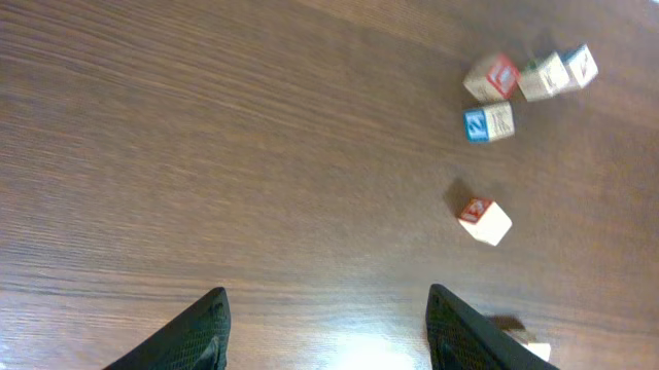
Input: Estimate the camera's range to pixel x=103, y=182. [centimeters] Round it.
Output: I'd say 25 centimeters.
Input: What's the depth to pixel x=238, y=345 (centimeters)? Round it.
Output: 29 centimeters or so.
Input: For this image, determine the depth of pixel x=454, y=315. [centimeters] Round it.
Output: 8 centimeters.
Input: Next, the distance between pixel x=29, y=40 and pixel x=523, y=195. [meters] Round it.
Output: About 0.46 meters.
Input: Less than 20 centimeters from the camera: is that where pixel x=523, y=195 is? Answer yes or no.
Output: no
